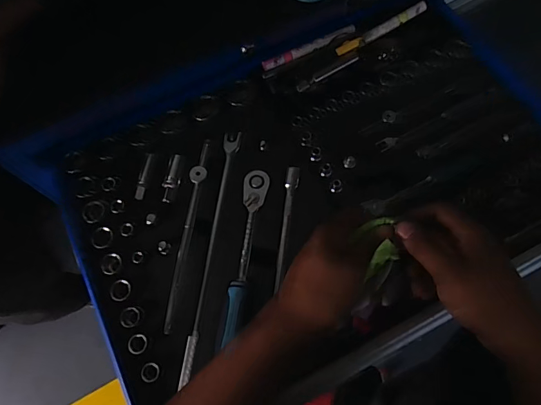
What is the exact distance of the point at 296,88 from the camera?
1.791ft

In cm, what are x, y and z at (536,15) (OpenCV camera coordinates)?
(32.5, -22.9, 49.4)

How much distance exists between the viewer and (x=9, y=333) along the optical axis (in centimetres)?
130.2

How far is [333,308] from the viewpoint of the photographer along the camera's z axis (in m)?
0.347

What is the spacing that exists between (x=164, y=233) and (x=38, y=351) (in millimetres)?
1143

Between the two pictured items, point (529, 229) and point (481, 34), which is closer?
point (529, 229)

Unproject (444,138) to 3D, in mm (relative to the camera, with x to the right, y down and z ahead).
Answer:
(224, -82, 519)

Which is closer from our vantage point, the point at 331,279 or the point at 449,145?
the point at 331,279

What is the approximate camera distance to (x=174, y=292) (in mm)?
462

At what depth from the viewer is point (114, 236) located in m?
0.475

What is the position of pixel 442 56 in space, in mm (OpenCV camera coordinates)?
(237, -202, 557)

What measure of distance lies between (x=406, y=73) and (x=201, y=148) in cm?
29.4

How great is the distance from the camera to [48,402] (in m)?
1.335

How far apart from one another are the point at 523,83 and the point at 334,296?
39.9 centimetres

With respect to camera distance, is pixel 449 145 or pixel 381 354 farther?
pixel 449 145

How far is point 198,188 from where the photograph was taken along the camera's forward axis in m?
0.508

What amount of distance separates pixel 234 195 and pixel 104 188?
0.528 ft

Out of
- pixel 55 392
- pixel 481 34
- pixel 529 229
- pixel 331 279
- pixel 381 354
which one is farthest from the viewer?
pixel 55 392

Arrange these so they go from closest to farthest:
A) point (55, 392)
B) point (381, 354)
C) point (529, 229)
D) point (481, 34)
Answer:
point (381, 354), point (529, 229), point (481, 34), point (55, 392)

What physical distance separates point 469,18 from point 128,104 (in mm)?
474

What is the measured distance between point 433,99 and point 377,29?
12.8 cm

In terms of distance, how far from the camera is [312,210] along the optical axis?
494 mm

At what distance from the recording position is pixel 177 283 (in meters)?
0.466
